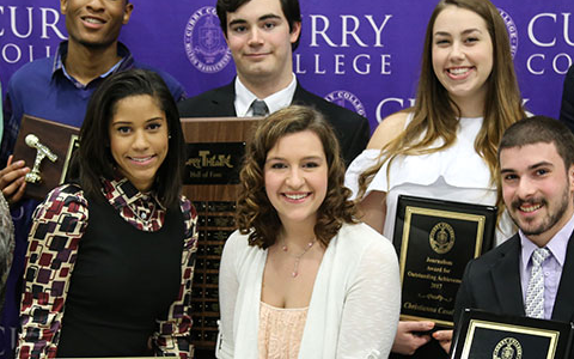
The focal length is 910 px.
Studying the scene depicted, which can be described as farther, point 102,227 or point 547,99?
point 547,99

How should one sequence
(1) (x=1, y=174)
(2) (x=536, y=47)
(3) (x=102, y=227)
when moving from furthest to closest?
(2) (x=536, y=47) > (1) (x=1, y=174) > (3) (x=102, y=227)

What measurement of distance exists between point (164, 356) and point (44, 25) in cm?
194

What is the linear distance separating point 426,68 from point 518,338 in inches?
45.9

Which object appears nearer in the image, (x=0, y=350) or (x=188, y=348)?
(x=188, y=348)

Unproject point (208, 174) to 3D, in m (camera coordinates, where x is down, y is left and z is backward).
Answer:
(-0.02, 0.27, -3.19)

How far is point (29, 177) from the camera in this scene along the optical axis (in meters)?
3.27

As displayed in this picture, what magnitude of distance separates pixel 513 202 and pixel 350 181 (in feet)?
2.52

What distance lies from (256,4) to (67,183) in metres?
1.04

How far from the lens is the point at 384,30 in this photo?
404 cm

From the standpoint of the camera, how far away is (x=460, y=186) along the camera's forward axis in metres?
2.94

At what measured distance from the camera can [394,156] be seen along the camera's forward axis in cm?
306

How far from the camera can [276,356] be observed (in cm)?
260

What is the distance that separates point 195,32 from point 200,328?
148 centimetres

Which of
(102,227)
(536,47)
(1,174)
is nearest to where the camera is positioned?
(102,227)

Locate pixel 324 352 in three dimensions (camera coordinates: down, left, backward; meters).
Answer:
(0.49, -0.11, -2.54)

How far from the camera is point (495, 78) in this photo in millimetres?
3087

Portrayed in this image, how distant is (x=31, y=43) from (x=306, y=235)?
2.06 metres

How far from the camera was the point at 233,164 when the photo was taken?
10.4 ft

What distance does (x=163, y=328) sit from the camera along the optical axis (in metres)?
2.93

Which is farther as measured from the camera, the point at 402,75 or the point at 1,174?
the point at 402,75

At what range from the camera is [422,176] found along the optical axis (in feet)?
9.78

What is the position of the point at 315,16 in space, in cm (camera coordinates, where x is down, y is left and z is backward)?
(-72, -12, -405)
